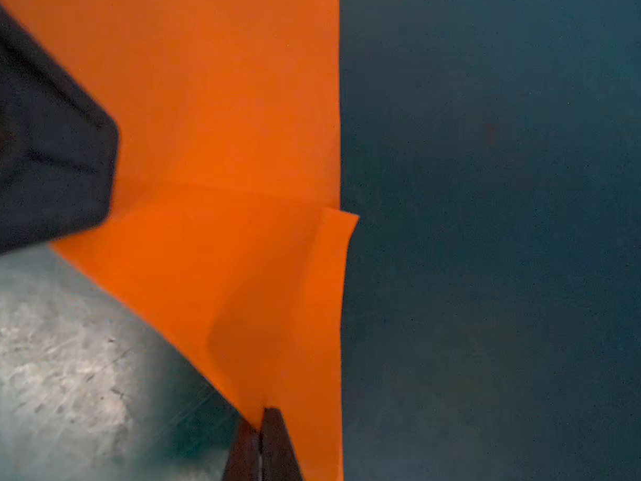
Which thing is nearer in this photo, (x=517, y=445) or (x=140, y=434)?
(x=140, y=434)

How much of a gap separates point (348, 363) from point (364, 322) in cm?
1.4

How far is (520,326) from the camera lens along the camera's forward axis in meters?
0.144

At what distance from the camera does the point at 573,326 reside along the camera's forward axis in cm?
15.0

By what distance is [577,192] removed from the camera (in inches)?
5.88

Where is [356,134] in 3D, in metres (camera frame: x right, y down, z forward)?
(0.011, -0.034, 0.123)

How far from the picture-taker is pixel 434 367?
13.4 centimetres

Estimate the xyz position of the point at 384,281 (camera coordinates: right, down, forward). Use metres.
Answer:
(0.020, 0.013, 0.128)

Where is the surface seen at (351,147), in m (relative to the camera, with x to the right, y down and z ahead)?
(0.009, -0.029, 0.122)

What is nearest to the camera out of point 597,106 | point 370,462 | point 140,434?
point 140,434

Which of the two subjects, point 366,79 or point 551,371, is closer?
point 366,79

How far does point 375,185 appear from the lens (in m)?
0.126

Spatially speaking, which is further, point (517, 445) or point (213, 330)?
point (517, 445)

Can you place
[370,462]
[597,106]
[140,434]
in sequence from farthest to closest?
1. [597,106]
2. [370,462]
3. [140,434]

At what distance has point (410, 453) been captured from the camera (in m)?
0.133

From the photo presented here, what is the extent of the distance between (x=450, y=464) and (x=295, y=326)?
74 millimetres

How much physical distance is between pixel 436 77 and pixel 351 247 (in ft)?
0.206

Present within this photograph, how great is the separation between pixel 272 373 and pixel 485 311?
7.9 cm

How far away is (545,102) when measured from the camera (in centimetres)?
14.4

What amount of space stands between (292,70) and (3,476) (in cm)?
14.9

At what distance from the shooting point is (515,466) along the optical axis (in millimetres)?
145

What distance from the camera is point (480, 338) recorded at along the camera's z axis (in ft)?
0.457

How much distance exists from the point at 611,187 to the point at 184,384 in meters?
0.168
